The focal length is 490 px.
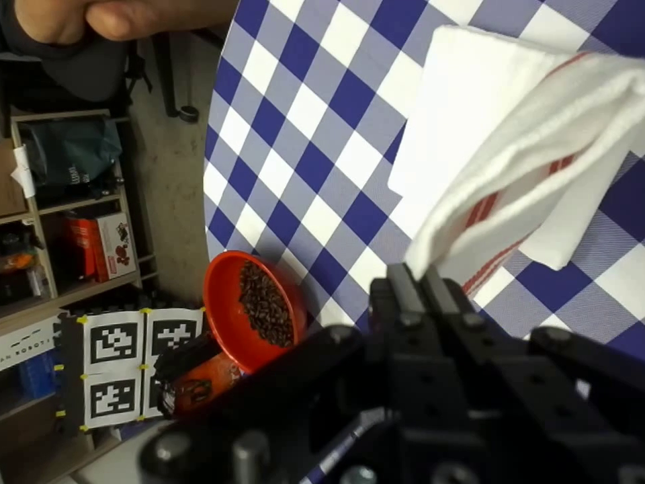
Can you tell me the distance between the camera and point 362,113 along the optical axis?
1.601ft

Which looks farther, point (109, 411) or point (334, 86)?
point (109, 411)

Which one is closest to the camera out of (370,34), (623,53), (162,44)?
(623,53)

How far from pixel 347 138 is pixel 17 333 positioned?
5.872 feet

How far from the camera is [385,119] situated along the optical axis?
473 millimetres

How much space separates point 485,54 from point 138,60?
1322mm

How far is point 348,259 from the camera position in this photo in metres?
0.55

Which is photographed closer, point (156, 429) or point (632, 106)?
point (632, 106)

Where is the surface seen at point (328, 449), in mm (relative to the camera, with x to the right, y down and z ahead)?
(1, 49, 115)

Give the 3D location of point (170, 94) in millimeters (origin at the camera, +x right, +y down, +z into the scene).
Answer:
(-540, -524, 1744)

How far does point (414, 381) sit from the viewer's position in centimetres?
9.7

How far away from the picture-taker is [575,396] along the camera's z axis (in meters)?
0.10

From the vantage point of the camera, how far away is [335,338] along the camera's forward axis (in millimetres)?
117

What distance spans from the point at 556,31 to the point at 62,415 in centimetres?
227.9

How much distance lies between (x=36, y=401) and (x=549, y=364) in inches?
91.99

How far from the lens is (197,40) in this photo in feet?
5.67

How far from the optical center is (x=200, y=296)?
7.126ft

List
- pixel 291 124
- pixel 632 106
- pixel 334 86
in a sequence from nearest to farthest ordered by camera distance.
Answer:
pixel 632 106 < pixel 334 86 < pixel 291 124

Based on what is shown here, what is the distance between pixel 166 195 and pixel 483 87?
1904mm

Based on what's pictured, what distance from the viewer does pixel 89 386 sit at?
6.709 feet

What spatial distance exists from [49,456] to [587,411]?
2564 millimetres

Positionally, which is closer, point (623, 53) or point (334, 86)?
point (623, 53)

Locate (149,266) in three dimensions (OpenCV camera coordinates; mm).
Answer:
(-817, 116, 2321)
